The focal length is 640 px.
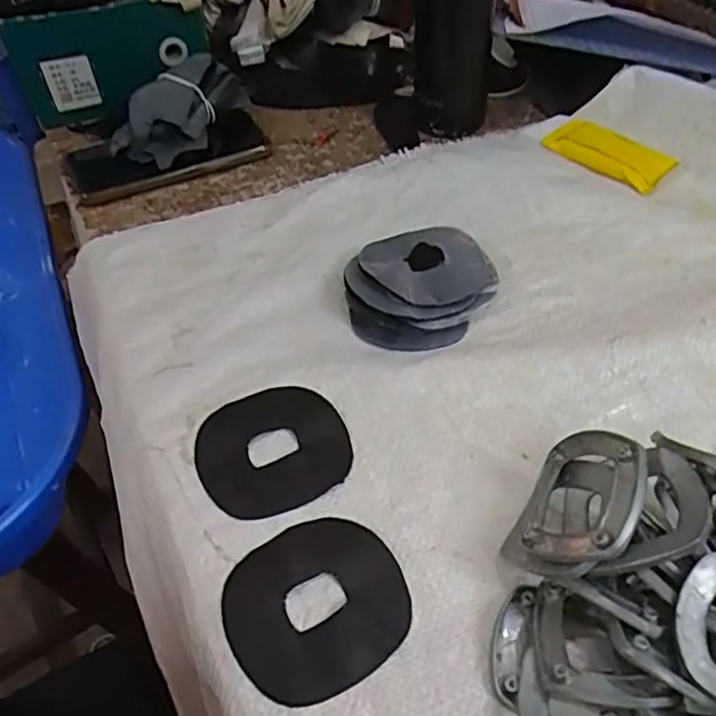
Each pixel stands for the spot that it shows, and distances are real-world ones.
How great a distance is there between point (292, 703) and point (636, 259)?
36.8cm

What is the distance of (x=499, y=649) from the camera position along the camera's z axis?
0.279 meters

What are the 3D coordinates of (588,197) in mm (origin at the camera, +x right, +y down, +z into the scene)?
(178, -124, 498)

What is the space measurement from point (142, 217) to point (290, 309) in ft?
0.532

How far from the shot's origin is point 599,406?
1.196 feet

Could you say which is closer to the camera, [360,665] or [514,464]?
[360,665]

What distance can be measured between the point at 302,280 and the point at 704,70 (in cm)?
44.9

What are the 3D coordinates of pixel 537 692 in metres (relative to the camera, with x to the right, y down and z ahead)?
(0.072, 0.135, 0.259)

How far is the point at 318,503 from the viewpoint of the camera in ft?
1.081

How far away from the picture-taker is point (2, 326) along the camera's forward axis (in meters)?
0.791

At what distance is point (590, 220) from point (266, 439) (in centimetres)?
30.0

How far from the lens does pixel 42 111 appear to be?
0.612 meters

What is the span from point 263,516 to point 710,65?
0.588 meters

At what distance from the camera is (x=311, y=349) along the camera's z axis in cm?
40.4

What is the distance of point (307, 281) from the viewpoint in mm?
448

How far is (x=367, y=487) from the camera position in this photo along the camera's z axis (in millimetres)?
338

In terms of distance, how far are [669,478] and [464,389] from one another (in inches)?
5.00

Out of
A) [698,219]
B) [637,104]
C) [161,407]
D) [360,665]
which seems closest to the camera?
[360,665]

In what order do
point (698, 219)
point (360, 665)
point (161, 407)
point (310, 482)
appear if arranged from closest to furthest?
point (360, 665), point (310, 482), point (161, 407), point (698, 219)

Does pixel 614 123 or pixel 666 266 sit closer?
pixel 666 266

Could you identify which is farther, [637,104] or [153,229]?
[637,104]

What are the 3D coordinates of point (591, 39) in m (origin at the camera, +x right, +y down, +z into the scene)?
(0.204, -0.278, 0.561)

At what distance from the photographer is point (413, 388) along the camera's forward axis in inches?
14.94
